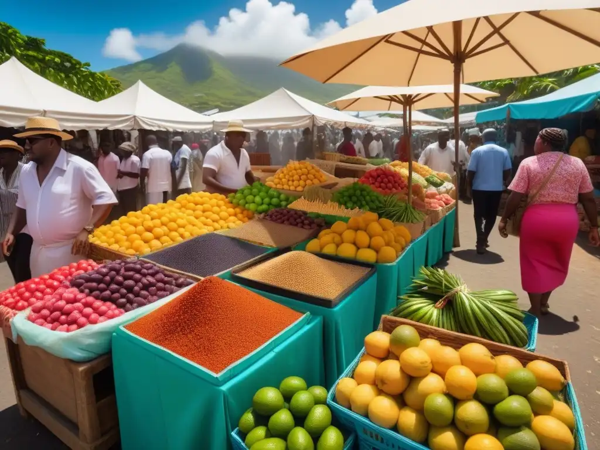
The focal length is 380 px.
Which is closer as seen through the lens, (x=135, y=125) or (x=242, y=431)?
(x=242, y=431)

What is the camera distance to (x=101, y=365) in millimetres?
1992

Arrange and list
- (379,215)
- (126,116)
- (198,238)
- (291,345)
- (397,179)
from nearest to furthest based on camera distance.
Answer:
(291,345)
(198,238)
(379,215)
(397,179)
(126,116)

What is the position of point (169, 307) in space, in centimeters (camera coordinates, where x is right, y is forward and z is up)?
(-68, 196, -43)

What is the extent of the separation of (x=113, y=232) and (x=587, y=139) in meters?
10.6

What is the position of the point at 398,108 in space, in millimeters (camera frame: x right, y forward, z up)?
(2797, 10680, 3295)

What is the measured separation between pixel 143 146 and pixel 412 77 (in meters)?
8.34

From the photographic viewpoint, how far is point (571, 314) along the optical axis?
401cm

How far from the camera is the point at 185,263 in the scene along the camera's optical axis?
9.39ft

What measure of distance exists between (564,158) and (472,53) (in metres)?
1.31

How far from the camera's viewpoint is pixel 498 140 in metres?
15.7

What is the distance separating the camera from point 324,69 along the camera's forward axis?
13.0 ft

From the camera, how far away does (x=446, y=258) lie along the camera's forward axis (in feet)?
19.7

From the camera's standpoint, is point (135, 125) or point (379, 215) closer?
point (379, 215)

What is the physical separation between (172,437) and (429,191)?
539 cm

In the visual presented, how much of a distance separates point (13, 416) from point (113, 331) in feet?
4.14

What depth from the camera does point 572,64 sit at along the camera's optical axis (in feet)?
11.7

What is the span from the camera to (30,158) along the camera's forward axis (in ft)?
9.36

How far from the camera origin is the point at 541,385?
5.18ft

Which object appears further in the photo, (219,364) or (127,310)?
(127,310)

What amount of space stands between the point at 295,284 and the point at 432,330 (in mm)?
865

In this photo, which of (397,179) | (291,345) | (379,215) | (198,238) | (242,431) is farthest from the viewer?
(397,179)

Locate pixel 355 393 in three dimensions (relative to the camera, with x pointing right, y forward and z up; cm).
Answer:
(23, 159, -71)
